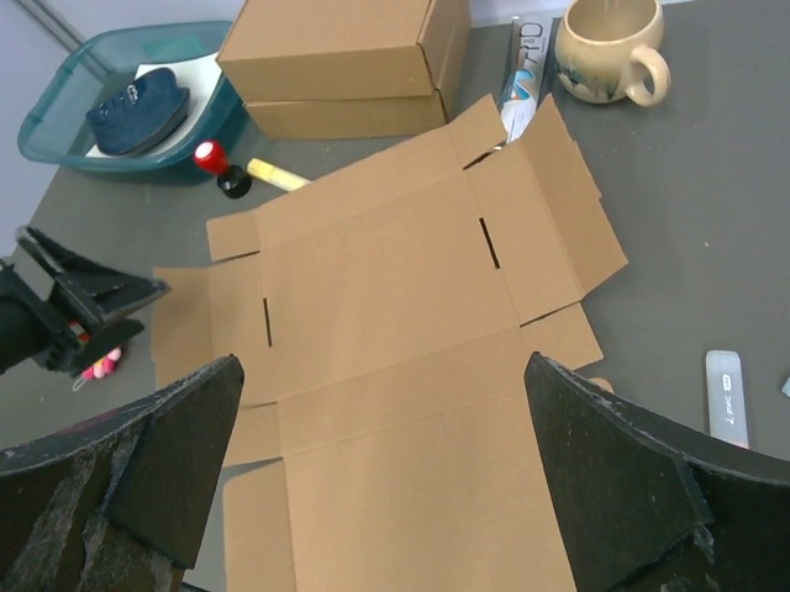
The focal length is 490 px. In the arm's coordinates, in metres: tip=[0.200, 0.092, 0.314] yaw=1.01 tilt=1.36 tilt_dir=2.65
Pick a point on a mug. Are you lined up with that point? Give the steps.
Mug: pixel (607, 43)
Going straight down, the gripper lands at: (495, 479)
Offset right in the image ≈ 0.150 m
Offset up in the image ≈ 0.367 m
Image right, in the arm's axes = (cos(yaw), sin(yaw)) = (cos(1.01), sin(1.01)) = (0.532, 0.847)
Image up, in the arm's axes = (-sin(yaw), cos(yaw)) = (-0.847, 0.532)
Move = offset right × image right + offset up × image up = 0.150 × (0.532, 0.847) + 0.367 × (-0.847, 0.532) = (-0.231, 0.322) m
Target = tip + move = (0.200, 0.092) + (-0.231, 0.322) = (-0.031, 0.414) m
Distance to move = √((-0.231)² + 0.322²) = 0.396 m
Lined up (within 0.02 m)? 0.396 ≥ 0.02, so no
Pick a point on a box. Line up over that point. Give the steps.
Box: pixel (385, 299)
Going straight down, the gripper lands at: (495, 479)
Offset right in the image ≈ -0.097 m
Offset up in the image ≈ 0.182 m
Image right, in the arm's axes = (cos(yaw), sin(yaw)) = (cos(1.01), sin(1.01)) = (0.532, 0.847)
Image up, in the arm's axes = (-sin(yaw), cos(yaw)) = (-0.847, 0.532)
Move = offset right × image right + offset up × image up = -0.097 × (0.532, 0.847) + 0.182 × (-0.847, 0.532) = (-0.206, 0.015) m
Target = tip + move = (0.200, 0.092) + (-0.206, 0.015) = (-0.006, 0.107) m
Distance to move = √((-0.206)² + 0.015²) = 0.207 m
Already lined up (within 0.02 m)? 0.207 ≥ 0.02, so no
